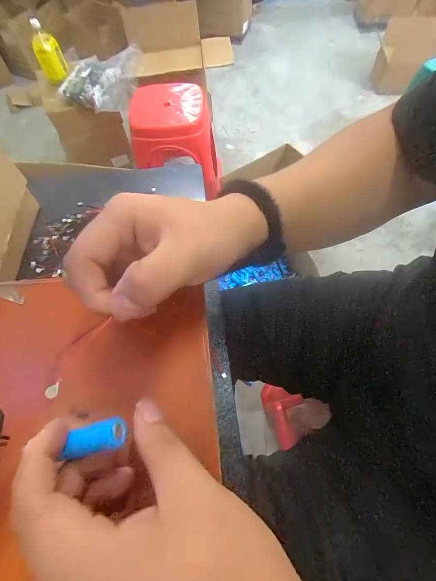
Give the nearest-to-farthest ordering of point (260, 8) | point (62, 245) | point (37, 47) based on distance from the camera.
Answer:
point (62, 245) < point (37, 47) < point (260, 8)

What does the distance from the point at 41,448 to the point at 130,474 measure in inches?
2.11

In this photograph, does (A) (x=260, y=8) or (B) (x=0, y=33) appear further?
(A) (x=260, y=8)

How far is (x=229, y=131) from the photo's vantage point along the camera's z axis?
1.436 m

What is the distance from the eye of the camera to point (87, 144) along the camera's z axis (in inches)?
48.49

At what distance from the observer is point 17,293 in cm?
23.4

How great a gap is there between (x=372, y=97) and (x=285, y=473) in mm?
2012

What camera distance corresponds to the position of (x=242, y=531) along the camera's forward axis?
0.408ft

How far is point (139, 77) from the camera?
104.7 cm

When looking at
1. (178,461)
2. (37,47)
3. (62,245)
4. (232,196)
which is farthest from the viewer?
(37,47)

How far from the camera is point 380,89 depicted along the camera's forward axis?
1633 mm

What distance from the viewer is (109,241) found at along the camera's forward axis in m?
0.155

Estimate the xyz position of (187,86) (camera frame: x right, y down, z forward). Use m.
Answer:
(-0.109, -0.721, 1.016)

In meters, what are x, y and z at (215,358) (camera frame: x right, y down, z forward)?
(-0.003, 0.077, 0.324)

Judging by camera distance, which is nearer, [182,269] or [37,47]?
[182,269]

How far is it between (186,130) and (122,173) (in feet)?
0.846

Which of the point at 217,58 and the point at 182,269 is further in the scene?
the point at 217,58

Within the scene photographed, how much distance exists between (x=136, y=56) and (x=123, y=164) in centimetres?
42.2

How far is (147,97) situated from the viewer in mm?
963

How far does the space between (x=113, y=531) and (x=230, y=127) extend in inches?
63.36

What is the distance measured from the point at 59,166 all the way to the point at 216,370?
848mm

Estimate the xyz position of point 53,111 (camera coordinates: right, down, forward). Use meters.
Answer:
(-0.635, -0.689, 1.109)

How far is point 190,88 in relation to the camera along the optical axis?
3.353 ft
